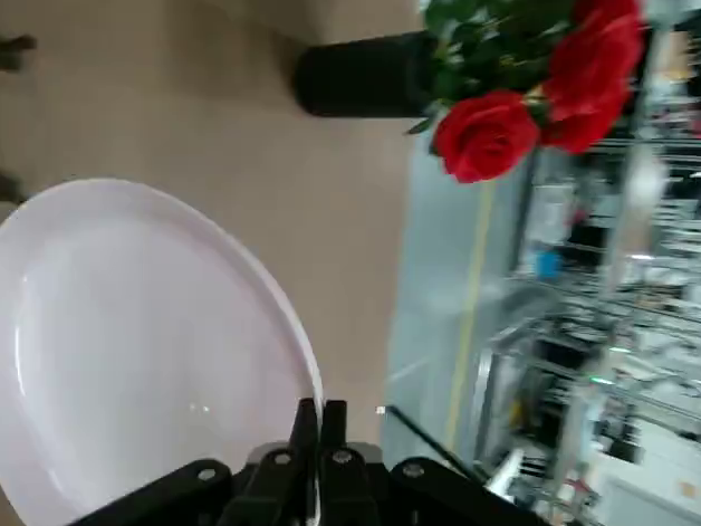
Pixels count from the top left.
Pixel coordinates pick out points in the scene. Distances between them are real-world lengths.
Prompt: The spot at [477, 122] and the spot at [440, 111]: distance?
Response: Approx. 0.101 m.

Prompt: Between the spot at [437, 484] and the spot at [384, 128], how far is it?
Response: Approx. 0.721 m.

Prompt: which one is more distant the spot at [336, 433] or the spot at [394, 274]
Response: The spot at [394, 274].

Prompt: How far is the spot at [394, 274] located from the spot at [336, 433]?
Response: Approx. 0.759 m.

